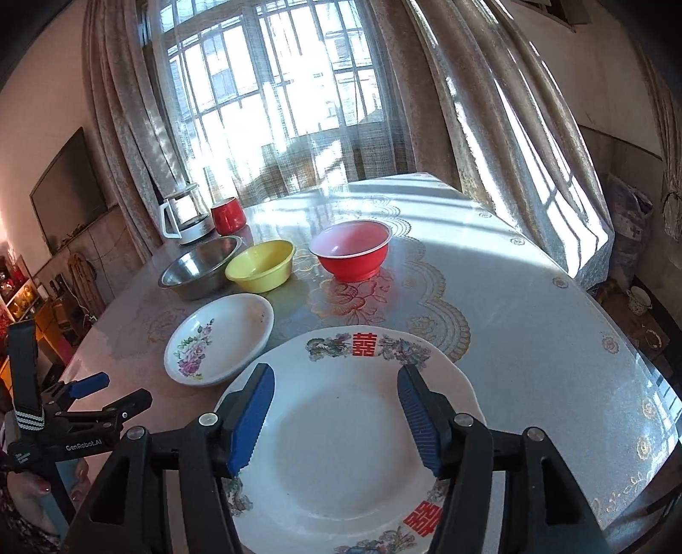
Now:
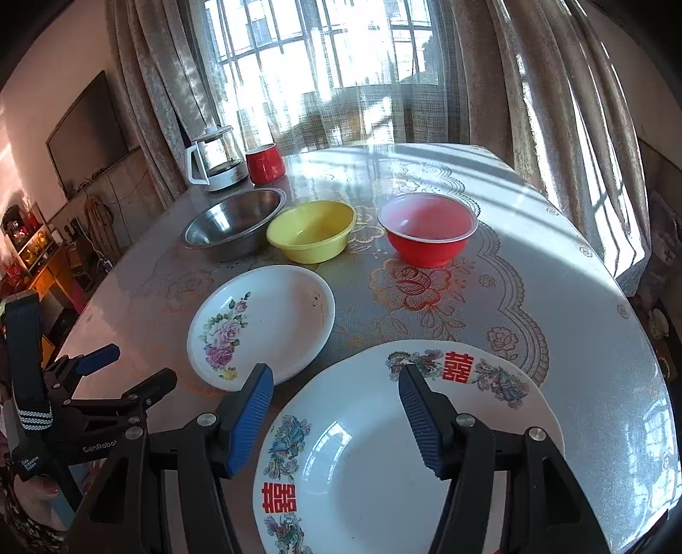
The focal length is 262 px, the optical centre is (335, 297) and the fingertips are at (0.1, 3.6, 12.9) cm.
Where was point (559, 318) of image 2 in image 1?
[482, 300]
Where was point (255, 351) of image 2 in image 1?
[217, 361]
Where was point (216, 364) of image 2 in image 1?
[187, 372]
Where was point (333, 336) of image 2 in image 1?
[274, 342]
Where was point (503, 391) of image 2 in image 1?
[407, 357]
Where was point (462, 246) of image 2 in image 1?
[383, 256]
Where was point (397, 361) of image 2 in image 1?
[314, 345]
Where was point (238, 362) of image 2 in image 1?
[203, 369]
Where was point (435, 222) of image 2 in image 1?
[357, 241]
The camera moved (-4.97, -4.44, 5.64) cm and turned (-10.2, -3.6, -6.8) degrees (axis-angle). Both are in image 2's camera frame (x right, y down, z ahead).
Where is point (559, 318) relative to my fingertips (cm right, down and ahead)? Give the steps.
Same point in image 1: (482, 300)
Lens distortion: too large to triangulate
Estimated depth ≈ 20.6 cm
Right of the camera ≈ 24.4 cm
Down from the camera ≈ 2.3 cm
From the fingertips = (right, down, depth) − fingertips = (24.4, 2.3, 20.6) − (0.1, 3.6, 12.9) = (24.3, -1.3, 7.7) cm
Between the fingers? no
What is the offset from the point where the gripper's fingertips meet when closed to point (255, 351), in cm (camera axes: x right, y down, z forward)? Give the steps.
Same point in image 1: (217, 361)
Lens distortion: small
Without the rotation = (217, 361) rotated by (10.2, 3.6, 6.8) degrees = (235, 300)
Disparity in y = 300 − 351 = -51 px
Pixels from centre = 300 − 297 = 3 px
Depth = (focal length × move down − pixels from centre × move ahead) ÷ disparity = (262 × (-4.44) − 3 × 5.64) ÷ (-51) = (-1163.28 − 16.92) ÷ (-51) = -1180.2 ÷ (-51) = 23.1 cm
Right of the camera ≈ -7.4 cm
Down from the camera ≈ 5.0 cm
From the fingertips = (right, down, depth) − fingertips = (-7.4, 5.0, 23.1) − (0.1, 3.6, 12.9) = (-7.5, 1.4, 10.2) cm
Between the fingers? no
